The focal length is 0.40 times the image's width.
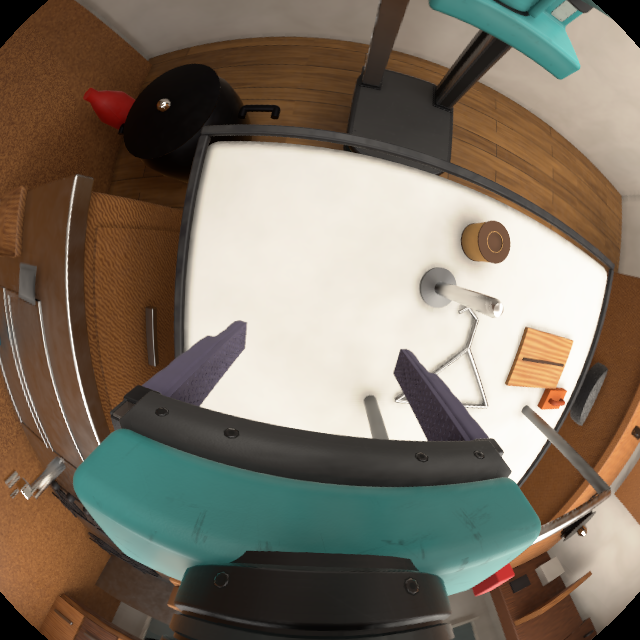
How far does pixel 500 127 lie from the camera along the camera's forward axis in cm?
98.9

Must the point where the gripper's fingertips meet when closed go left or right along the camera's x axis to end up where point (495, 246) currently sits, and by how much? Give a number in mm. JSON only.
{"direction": "right", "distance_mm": 288}

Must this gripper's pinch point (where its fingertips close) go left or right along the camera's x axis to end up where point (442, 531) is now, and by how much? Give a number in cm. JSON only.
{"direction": "right", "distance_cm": 2.6}

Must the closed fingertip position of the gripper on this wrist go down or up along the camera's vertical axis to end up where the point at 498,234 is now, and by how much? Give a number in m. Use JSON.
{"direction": "up", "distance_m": 0.166}

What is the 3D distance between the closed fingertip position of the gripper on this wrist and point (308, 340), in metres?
0.239

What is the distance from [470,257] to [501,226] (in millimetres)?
84

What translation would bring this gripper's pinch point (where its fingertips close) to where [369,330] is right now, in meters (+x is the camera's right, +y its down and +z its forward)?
(0.085, -0.006, 0.230)

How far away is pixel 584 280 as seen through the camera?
0.392 meters

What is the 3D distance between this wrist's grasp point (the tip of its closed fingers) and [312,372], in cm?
26.4

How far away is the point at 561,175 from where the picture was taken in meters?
1.022

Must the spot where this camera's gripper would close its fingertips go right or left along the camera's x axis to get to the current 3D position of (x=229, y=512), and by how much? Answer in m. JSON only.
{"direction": "left", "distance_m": 0.021}

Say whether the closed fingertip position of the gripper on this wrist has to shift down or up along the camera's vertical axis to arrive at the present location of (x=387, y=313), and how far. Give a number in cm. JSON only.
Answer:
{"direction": "up", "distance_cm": 3.5}

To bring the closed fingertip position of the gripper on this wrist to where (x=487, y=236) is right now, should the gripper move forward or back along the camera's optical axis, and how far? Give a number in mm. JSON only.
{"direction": "forward", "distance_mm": 123}

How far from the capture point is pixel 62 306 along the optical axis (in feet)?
1.305

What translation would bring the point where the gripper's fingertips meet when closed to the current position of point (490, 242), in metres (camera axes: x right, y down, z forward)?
(0.277, -0.151, 0.128)

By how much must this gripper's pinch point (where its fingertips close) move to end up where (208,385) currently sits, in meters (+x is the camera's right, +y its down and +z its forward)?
(-0.066, 0.014, -0.074)

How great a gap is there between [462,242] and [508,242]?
0.282 feet

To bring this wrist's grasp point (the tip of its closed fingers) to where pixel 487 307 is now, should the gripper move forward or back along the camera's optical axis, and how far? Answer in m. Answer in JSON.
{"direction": "forward", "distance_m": 0.041}

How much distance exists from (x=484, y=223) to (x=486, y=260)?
6.1cm

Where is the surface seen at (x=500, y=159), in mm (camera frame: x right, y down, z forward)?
(1115, -991, 1056)
